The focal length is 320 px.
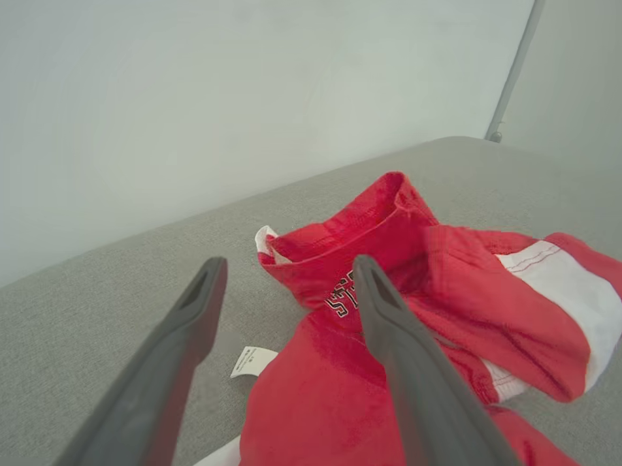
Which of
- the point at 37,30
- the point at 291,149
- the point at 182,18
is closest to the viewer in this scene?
the point at 37,30

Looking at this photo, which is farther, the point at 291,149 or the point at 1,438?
the point at 291,149

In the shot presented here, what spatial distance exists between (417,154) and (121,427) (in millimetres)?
606

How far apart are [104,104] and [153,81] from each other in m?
0.058

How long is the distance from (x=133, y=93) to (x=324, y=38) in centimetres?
25.9

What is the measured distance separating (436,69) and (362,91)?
0.178 m

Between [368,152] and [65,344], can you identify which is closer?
[65,344]

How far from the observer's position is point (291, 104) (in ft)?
1.531

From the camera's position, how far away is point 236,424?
17.3 centimetres

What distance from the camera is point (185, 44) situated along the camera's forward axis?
356 millimetres

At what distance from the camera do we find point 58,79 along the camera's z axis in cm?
30.3

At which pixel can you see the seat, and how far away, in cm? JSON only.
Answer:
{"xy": [80, 312], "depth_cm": 23.4}

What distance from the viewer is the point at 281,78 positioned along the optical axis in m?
0.441

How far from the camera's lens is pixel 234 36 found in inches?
15.05

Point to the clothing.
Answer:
(458, 312)

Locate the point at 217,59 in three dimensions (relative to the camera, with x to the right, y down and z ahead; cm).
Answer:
(-11.1, -20.7, 38.4)

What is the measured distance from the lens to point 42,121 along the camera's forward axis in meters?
0.309

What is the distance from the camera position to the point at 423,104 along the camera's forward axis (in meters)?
0.626

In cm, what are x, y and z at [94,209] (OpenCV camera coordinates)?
(-26.9, -2.9, 38.3)
